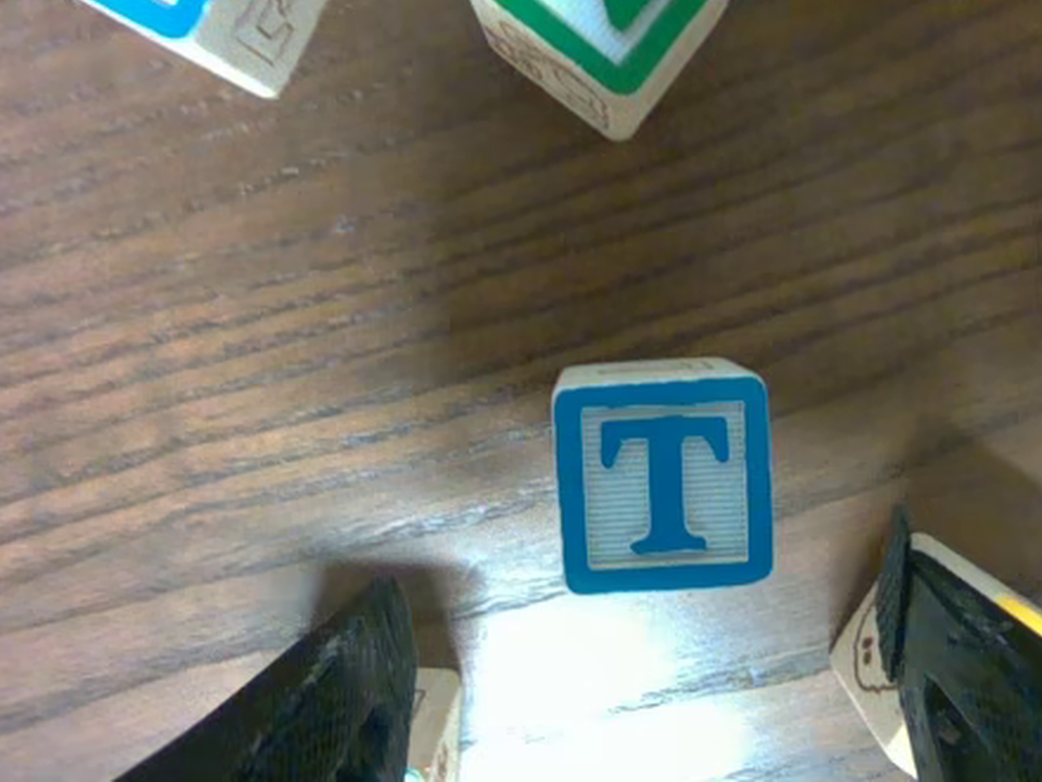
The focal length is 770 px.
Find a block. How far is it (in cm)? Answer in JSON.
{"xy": [664, 422], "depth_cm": 10.6}
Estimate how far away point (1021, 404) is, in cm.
13.9
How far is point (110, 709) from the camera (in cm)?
13.6
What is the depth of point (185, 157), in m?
0.130
